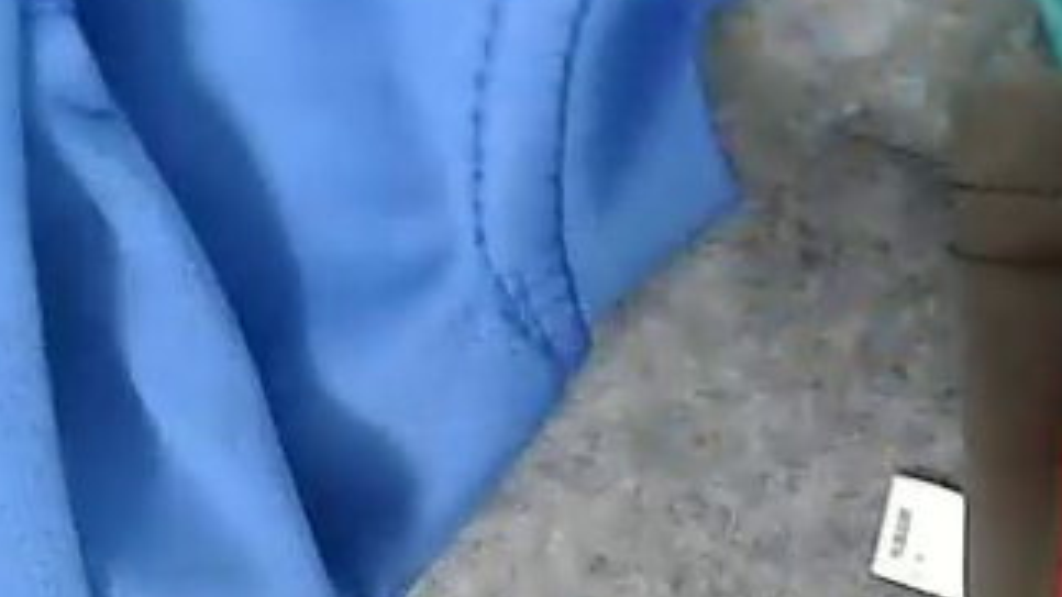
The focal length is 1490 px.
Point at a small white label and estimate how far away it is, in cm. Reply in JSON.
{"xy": [925, 532], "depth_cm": 18.5}
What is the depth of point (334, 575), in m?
0.18
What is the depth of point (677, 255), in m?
0.17
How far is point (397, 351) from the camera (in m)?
0.17
